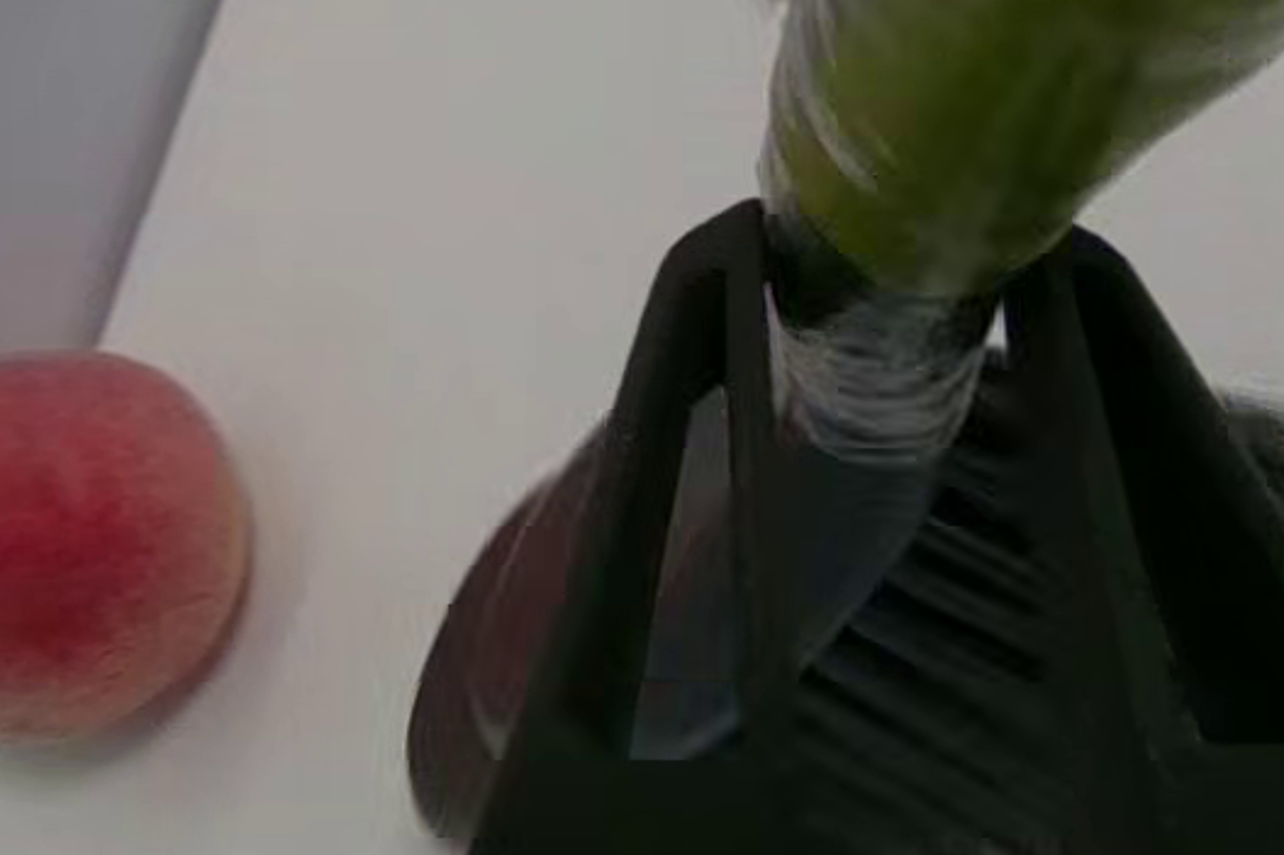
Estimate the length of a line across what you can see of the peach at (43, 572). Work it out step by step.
Actual size ≈ 7.2 cm
Opposite edges: (1, 358), (77, 738)
Size in the image = √((77 - 1)² + (738 - 358)²) = 388 px
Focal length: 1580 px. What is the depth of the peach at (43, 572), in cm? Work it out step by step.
Depth = focal length · actual size / size in the image = 1580 · 7.2 / 388 = 29.3 cm
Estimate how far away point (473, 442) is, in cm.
33.2
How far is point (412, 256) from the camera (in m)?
0.350
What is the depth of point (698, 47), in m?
0.339
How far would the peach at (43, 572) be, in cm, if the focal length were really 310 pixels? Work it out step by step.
Depth = focal length · actual size / size in the image = 310 · 7.2 / 388 = 5.8 cm
